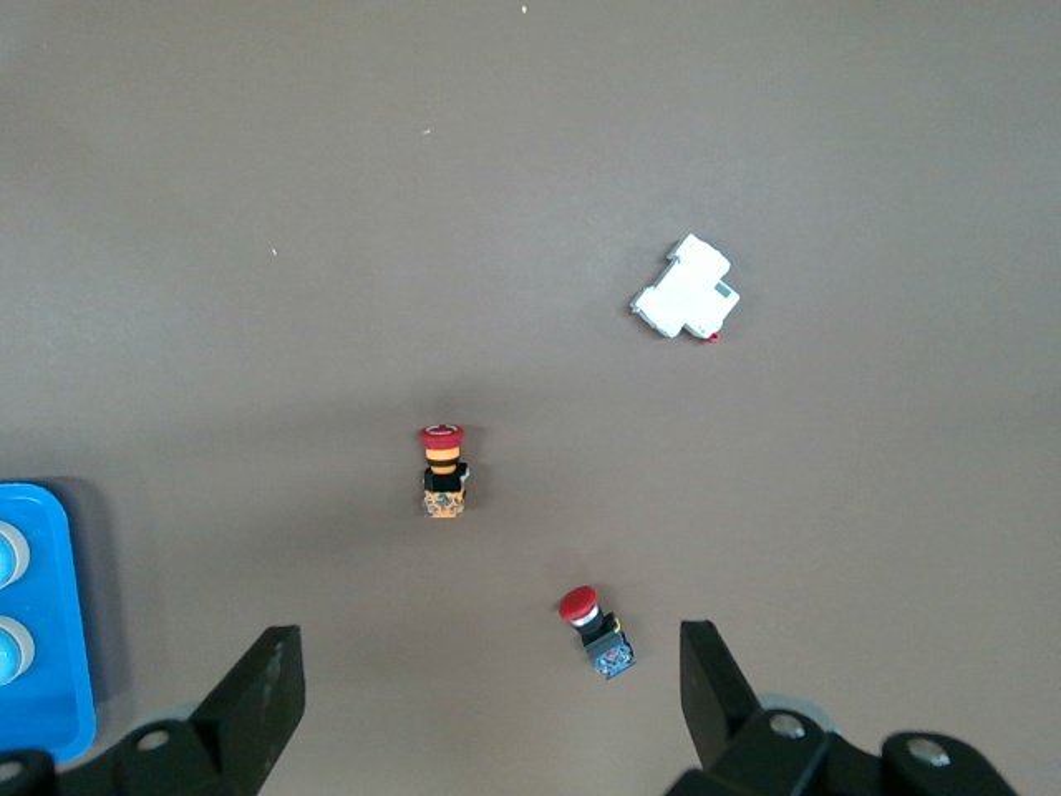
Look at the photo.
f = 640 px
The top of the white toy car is 3.4 cm above the work surface.
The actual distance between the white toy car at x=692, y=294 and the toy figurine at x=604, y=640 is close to 31.4 cm.
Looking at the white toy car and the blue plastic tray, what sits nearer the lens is the white toy car.
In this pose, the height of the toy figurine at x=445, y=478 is 3.0 cm.
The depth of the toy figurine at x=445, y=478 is 55.6 cm.
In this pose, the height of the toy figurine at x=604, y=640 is 3.2 cm.
